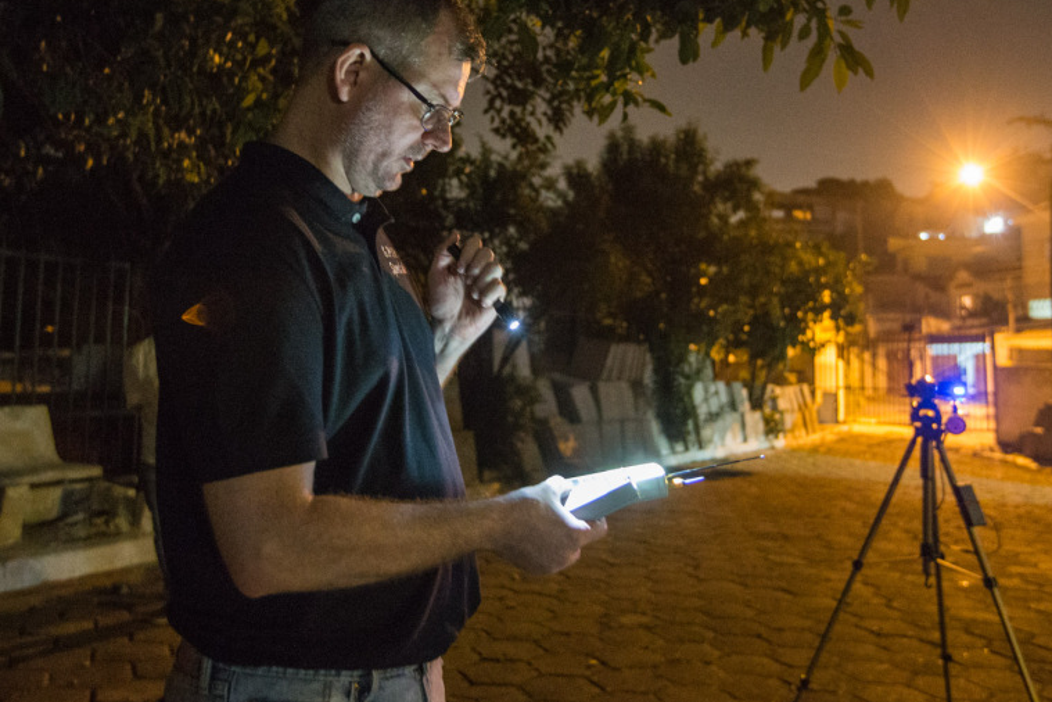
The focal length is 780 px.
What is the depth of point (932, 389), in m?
4.23
